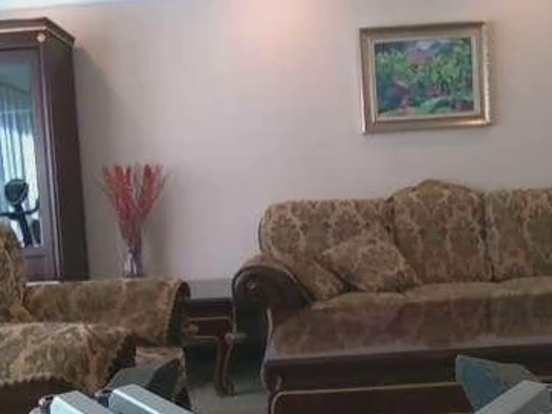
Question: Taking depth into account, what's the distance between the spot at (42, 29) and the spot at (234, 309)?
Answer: roughly 1.95 m

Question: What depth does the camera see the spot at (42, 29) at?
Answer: Depth: 3.47 m.

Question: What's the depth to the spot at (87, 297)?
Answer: It's roughly 2.42 m from the lens.

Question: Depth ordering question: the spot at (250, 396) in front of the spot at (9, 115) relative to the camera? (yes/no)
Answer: Yes

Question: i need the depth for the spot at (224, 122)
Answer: I'd estimate 3.88 m.

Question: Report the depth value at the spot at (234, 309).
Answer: Somewhere near 2.98 m.

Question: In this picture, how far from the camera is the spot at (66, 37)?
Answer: It's about 3.77 m away.

